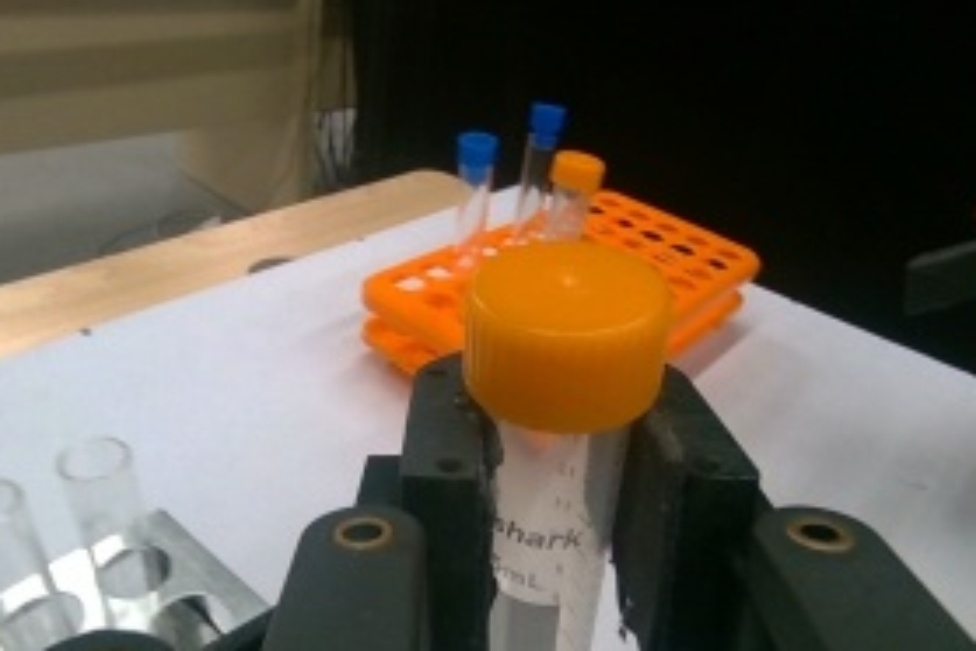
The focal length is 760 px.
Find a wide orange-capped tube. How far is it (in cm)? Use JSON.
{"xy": [564, 299], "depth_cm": 8.3}
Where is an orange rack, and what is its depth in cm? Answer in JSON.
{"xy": [411, 292], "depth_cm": 37.6}
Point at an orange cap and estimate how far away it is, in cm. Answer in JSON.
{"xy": [575, 173], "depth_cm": 32.0}
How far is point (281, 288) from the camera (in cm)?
45.9
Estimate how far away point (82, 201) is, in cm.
205.1
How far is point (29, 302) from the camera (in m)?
0.441
